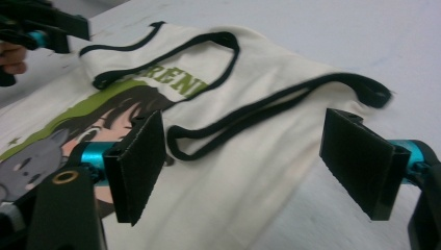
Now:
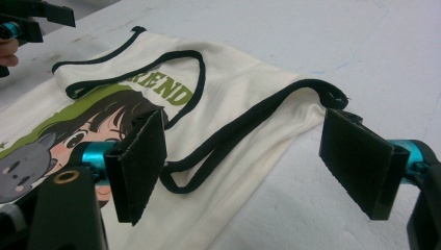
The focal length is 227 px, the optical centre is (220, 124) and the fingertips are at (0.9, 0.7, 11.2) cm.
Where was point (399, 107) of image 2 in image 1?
out of view
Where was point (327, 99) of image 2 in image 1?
[364, 94]
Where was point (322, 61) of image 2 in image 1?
[356, 57]
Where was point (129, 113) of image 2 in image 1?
[144, 109]
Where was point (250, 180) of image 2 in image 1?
[281, 188]
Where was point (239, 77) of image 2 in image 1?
[261, 71]
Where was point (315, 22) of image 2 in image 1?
[344, 16]
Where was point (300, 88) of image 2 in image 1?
[329, 82]
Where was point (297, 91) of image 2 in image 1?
[327, 86]
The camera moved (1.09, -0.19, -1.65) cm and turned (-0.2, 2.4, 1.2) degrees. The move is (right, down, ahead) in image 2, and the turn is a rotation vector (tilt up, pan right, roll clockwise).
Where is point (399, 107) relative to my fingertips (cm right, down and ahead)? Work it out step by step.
In image 1: out of view, so can't triangulate
Estimated depth ≈ 16.8 cm
Right of the camera ≈ 13.5 cm
Down from the camera ≈ -1.3 cm
From the fingertips = (right, down, depth) - fingertips = (13.5, -1.3, 16.8) - (0.9, 0.7, 11.2) = (12.6, -2.0, 5.6) cm
Between the fingers? no
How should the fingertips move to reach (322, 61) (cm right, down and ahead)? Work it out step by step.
In image 1: (356, 57)
Lens distortion: small
With the camera's turn undone = (356, 57) rotated by (0.2, -2.4, -1.2) degrees = (342, 55)
Shift in x = 342 - 322 = 20 px
Pixels from centre = 342 - 220 = 122 px
Depth = (focal length × move right - pixels from centre × move ahead) / shift = (227 × 1.09 - 122 × (-1.65)) / 20 = (247.43 - (-201.3)) / 20 = 448.73 / 20 = 22.4 cm
Right of the camera = (x - centre x) × depth / focal length = (322 - 220) × 22.4 / 227 = 10.1 cm
Down from the camera = (y - centre y) × depth / focal length = (61 - 124) × 22.4 / 227 = -6.2 cm
From the fingertips = (right, down, depth) - fingertips = (10.1, -6.2, 22.4) - (0.9, 0.7, 11.2) = (9.2, -6.9, 11.2) cm
Between the fingers? no
